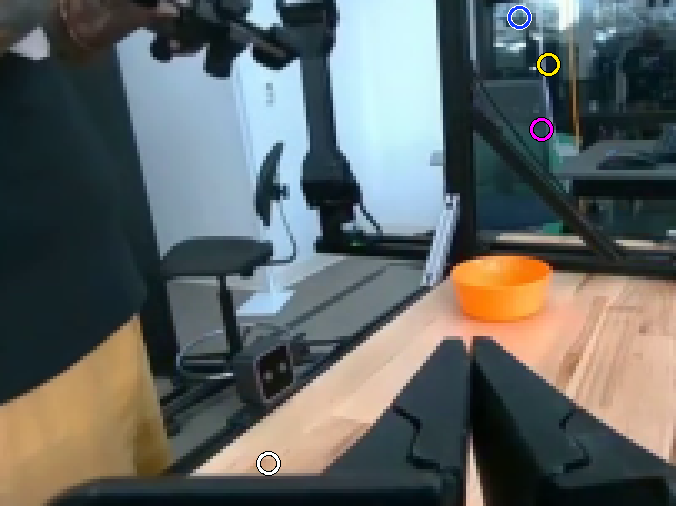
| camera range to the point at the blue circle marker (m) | 3.31 |
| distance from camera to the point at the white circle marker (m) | 0.42 |
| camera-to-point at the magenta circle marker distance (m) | 2.59 |
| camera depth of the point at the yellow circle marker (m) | 3.28 |
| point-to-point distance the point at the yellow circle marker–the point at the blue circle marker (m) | 0.35 |
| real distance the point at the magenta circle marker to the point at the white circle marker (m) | 2.54 |
